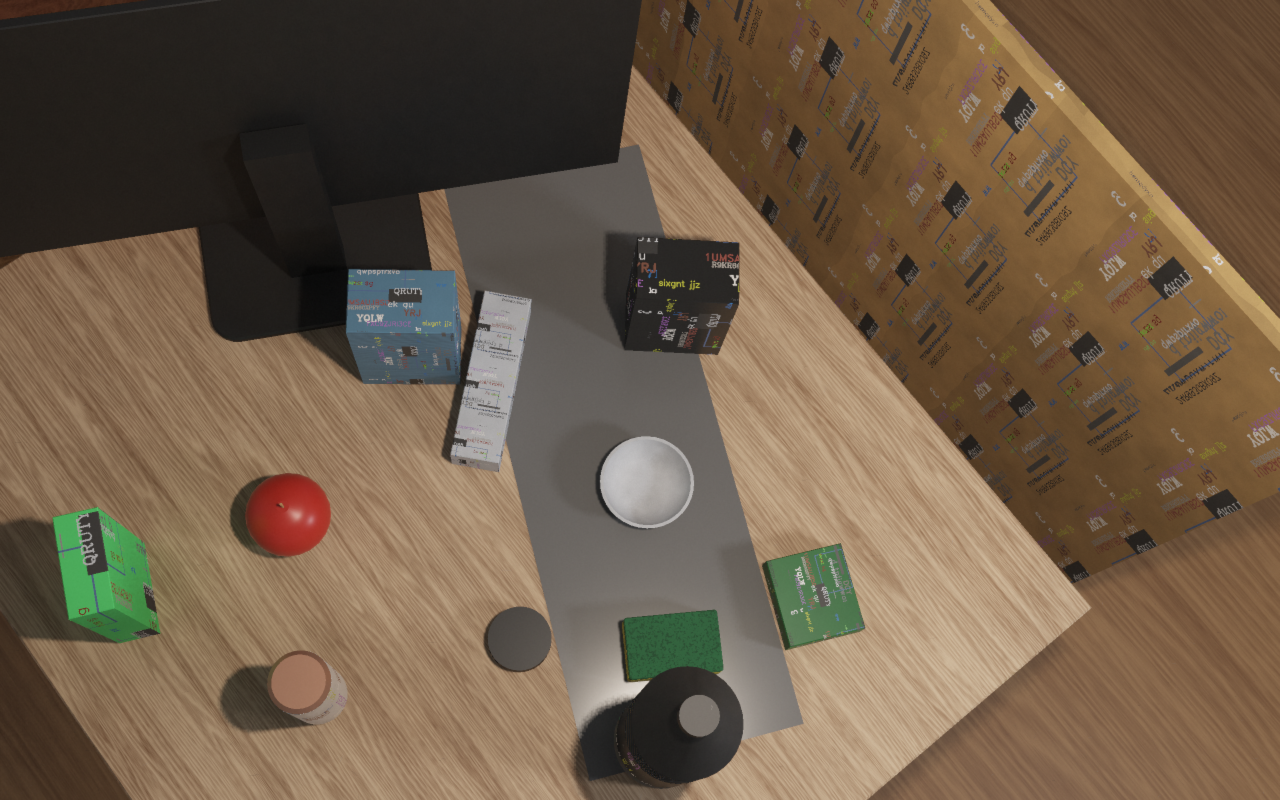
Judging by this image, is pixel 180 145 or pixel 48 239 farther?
pixel 48 239

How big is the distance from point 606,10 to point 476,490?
0.50 m

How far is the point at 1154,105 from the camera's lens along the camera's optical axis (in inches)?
96.94

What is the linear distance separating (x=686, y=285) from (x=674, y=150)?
0.26 meters

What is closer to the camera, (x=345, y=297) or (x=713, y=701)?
(x=713, y=701)

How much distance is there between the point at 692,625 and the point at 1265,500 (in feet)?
4.18

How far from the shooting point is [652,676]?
138.0cm

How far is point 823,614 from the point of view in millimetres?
1410

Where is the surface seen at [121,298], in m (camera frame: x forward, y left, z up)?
(1.471, 0.510, 0.100)

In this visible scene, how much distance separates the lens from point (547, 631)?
1.40 metres

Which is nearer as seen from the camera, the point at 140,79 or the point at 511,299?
the point at 140,79

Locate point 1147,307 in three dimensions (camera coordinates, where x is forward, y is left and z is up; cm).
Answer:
(134.2, -45.5, 8.3)

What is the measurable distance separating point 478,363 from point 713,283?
0.25 m

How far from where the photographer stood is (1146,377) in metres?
1.42

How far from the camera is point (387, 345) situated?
135.0 centimetres

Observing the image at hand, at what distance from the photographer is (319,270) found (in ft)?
4.84

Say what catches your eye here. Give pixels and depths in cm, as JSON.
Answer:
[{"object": "bottle", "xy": [679, 728], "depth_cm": 111.0}, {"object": "bowl", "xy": [647, 482], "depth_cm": 145.6}]

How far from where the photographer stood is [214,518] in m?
1.42
